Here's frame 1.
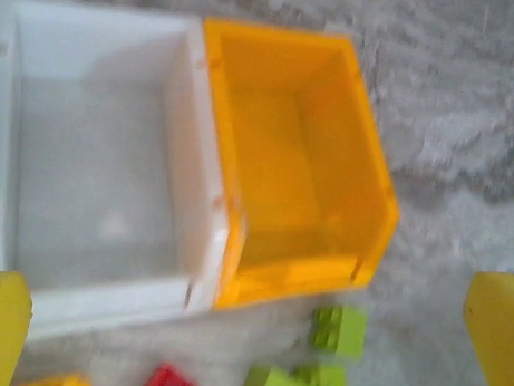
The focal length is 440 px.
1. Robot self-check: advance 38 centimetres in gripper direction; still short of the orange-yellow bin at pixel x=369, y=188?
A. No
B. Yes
A
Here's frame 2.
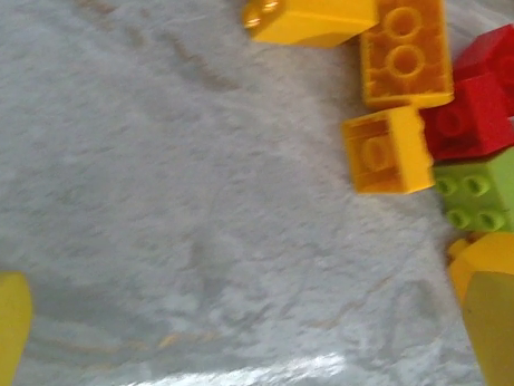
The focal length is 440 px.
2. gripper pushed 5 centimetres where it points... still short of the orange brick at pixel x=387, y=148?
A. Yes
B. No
A
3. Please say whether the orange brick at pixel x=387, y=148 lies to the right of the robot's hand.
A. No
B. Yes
B
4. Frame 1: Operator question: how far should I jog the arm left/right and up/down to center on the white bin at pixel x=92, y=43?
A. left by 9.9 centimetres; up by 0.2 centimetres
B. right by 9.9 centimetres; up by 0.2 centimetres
A
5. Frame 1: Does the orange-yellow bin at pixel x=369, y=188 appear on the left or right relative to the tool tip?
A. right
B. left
A
